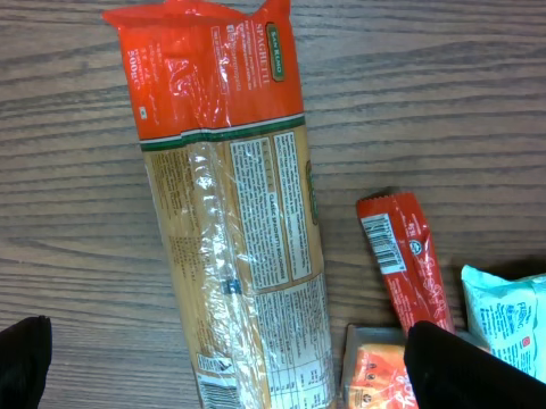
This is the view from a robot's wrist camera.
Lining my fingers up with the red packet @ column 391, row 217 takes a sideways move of 8.4 centimetres to the right.
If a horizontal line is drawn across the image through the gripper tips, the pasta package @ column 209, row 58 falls above it.
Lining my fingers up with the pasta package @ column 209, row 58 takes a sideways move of 1.0 centimetres to the left.
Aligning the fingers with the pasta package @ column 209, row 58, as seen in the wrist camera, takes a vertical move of 6.2 centimetres up.
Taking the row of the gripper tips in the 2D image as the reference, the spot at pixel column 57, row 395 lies below it.
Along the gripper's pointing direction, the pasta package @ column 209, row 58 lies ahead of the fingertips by 9.7 centimetres.
